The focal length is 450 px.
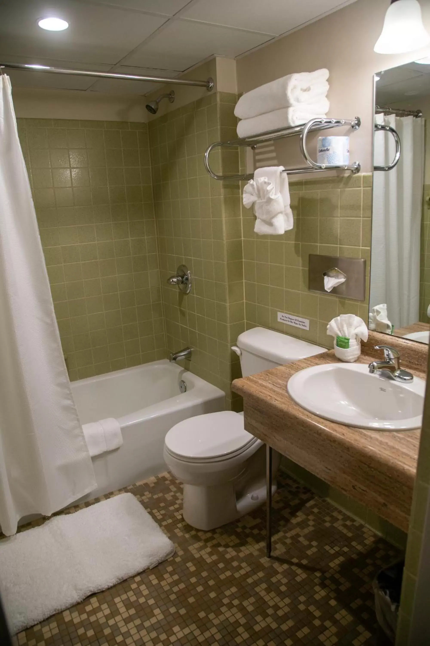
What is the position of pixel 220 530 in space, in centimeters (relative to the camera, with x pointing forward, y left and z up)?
(199, -2, -92)

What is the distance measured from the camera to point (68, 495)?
2.11 meters

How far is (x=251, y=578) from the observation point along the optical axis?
68.1 inches

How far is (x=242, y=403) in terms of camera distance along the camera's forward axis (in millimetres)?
2574

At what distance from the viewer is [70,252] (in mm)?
2727

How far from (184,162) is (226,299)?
32.0 inches

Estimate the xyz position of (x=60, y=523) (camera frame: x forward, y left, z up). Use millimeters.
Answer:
(2064, 713, -924)

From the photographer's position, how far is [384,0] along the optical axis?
4.81 feet

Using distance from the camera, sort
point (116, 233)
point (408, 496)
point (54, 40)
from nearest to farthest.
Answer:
point (408, 496), point (54, 40), point (116, 233)

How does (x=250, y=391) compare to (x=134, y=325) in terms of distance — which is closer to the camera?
(x=250, y=391)

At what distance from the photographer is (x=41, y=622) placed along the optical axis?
1.61 meters

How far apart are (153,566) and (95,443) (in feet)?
2.12

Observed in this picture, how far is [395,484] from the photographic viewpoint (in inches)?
42.3

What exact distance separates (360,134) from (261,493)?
5.27ft

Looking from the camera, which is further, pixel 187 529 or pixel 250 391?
pixel 187 529

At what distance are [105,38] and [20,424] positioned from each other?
5.35 ft

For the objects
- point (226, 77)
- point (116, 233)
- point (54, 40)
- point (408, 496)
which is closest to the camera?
point (408, 496)

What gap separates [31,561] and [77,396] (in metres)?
1.08

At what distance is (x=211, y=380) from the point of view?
2646 millimetres

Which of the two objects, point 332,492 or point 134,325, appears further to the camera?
point 134,325

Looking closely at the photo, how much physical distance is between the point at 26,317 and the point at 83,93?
59.0 inches

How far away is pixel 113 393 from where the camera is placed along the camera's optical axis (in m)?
2.92

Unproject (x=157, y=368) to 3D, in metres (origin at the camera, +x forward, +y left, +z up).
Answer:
(3.04, 0.39, -0.31)
